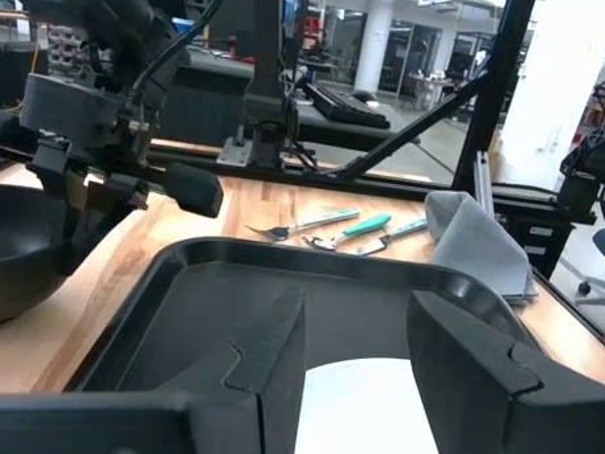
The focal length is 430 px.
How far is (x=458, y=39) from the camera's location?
161.37 inches

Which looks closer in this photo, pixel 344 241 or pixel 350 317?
pixel 350 317

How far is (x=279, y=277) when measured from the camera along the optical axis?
1.492 ft

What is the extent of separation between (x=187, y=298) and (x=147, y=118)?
0.165m

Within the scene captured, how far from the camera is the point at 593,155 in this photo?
71.7cm

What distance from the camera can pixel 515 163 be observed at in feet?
11.385

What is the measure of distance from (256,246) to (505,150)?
356.9 cm

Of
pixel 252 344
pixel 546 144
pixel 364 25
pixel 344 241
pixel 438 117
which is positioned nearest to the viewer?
pixel 252 344

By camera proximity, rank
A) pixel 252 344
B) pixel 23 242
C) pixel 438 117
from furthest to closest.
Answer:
pixel 438 117 > pixel 23 242 > pixel 252 344

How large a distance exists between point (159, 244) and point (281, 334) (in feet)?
1.427

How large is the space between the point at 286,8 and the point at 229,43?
74.6cm

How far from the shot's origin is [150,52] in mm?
319

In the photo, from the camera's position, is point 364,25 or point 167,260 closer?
point 167,260

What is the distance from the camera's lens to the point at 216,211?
1.132 ft

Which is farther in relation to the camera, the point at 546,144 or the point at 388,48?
the point at 388,48

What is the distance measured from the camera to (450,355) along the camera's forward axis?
0.077 meters

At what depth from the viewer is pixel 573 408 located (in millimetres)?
46

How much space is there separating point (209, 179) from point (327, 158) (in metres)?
0.567

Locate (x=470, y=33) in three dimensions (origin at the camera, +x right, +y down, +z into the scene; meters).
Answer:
(1.621, -1.863, 4.054)

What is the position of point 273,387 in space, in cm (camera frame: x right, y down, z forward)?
(-0.4, 2.4, 6.5)

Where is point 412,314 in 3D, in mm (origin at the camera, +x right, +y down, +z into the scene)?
(26, 20, 99)

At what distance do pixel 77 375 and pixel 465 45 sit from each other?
4583 millimetres

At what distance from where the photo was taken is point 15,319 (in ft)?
1.116
